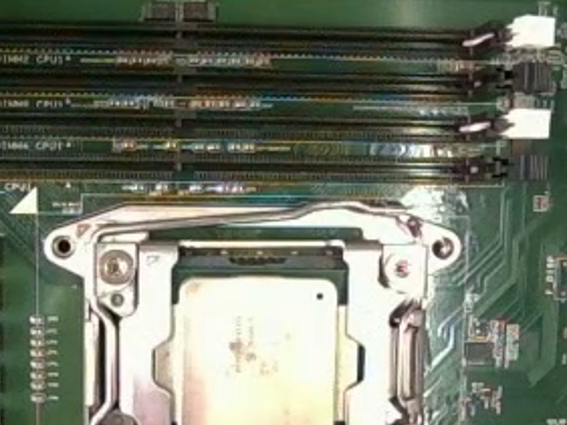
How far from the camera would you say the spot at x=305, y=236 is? The spot at x=305, y=236 has a depth from the camera of 20.2 cm.
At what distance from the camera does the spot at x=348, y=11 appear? The spot at x=348, y=11 sits 20.6 cm from the camera.
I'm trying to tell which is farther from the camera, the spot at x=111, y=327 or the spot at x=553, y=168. Of the spot at x=111, y=327 and the spot at x=553, y=168, the more remote from the camera is the spot at x=553, y=168.
